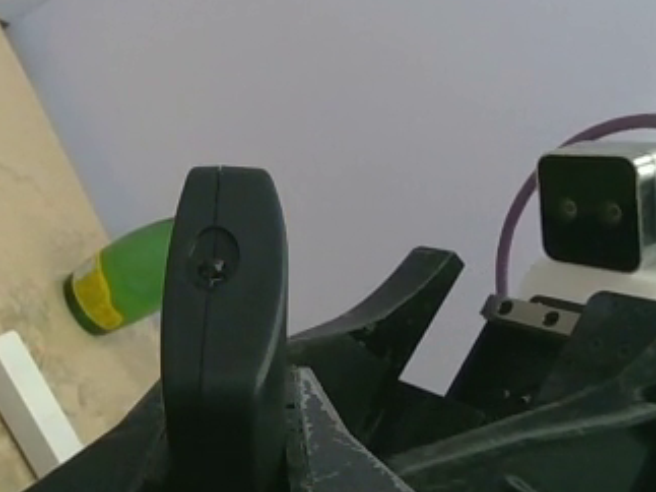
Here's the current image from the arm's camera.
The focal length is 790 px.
The depth of the point at (61, 118) is 86.3 cm.
The point at (224, 326) appears at a camera distance of 8.5 cm.
The nearer to the camera, of the point at (466, 482) and the point at (212, 47), is the point at (466, 482).
Measured in 3D, the distance from the point at (224, 326) to the point at (5, 332) is 49.8 cm.
From the viewpoint of this photo, the point at (585, 293) is 27.7 cm away.
